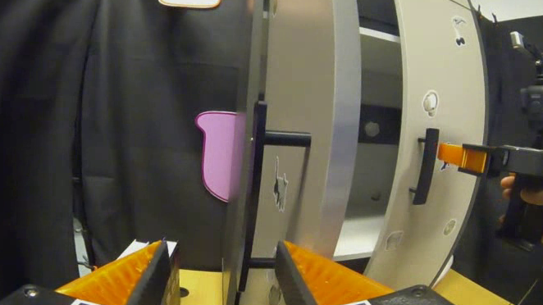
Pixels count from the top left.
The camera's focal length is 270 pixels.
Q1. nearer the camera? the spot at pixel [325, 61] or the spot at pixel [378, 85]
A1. the spot at pixel [325, 61]

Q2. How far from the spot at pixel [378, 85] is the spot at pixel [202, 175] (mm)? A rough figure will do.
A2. approx. 580 mm

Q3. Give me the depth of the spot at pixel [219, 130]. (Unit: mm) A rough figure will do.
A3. approx. 677 mm

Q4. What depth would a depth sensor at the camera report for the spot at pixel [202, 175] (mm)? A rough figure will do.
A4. approx. 701 mm

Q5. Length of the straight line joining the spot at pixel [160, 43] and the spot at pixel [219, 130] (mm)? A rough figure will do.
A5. approx. 319 mm

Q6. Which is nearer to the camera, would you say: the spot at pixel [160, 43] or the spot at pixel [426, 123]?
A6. the spot at pixel [426, 123]

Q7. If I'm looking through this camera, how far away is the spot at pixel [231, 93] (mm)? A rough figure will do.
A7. approx. 657 mm

